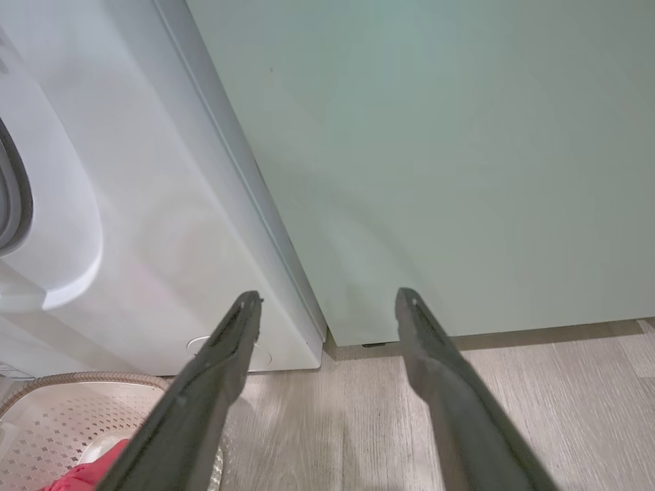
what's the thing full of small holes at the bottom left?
a plastic laundry basket

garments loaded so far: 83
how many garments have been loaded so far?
83 garments

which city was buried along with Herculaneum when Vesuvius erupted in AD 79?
Pompeii was buried in that eruption.

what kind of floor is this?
It's a greyish wood-look floor.

I'd like to know how much farther pixel (202, 258) is than pixel (437, 376) from where the camera is. Use centimetres. A rough figure will do. Answer in a sentence.
The difference in camera distance, pixel (202, 258) minus pixel (437, 376), is 23 centimetres.

How far does the basket at (59, 415) lie from the point of view of this shot? Use centimetres. A rough figure will do. Answer in a sentence.
The camera is separated from the basket at (59, 415) by 45 centimetres.

If I'm looking through this camera, how far away is pixel (428, 320)? Use centimetres. A rough figure will do. Answer in a sentence.
In this image, the depth of pixel (428, 320) is roughly 9 centimetres.

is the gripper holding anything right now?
No, the jaws are open and empty.

Estimate depth: the pale green cabinet at (469, 136). Use centimetres. A rough figure will do. Answer in a sentence.
Looking through the camera, the pale green cabinet at (469, 136) is about 21 centimetres away.

